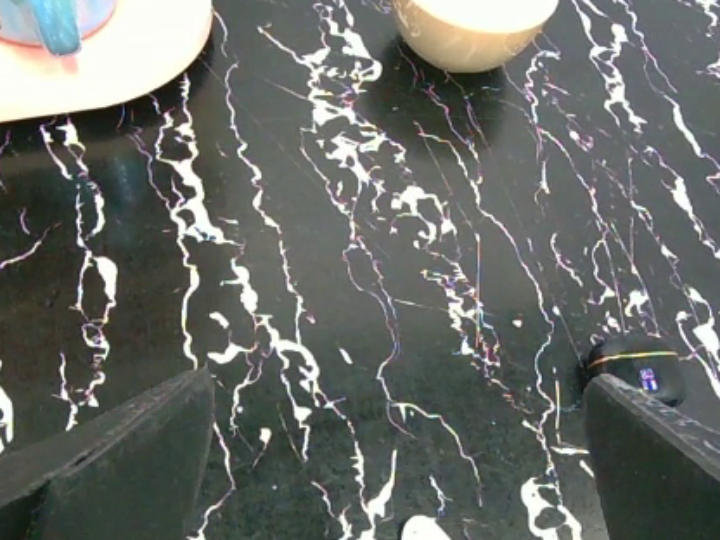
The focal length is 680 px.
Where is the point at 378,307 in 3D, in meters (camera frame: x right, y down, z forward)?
(0.011, 0.021, 0.377)

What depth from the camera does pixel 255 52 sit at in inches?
18.40

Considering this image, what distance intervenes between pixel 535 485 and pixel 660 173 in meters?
0.250

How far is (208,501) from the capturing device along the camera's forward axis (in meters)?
0.312

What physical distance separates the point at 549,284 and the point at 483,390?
8.4 cm

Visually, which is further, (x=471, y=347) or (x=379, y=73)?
(x=379, y=73)

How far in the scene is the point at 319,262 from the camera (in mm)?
388

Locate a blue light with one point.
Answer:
(637, 371)

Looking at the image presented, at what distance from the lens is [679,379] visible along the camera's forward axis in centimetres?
35.9

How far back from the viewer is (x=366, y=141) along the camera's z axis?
1.444ft

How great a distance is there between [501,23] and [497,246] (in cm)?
14.2

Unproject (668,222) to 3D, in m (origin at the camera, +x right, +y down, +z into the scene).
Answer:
(0.206, -0.032, 0.439)

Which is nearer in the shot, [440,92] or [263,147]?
[263,147]

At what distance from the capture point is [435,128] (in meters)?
0.454

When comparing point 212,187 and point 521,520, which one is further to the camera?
point 212,187

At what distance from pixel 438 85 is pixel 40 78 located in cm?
24.9

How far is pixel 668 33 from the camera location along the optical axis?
0.546 m

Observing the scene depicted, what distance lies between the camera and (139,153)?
0.411 metres
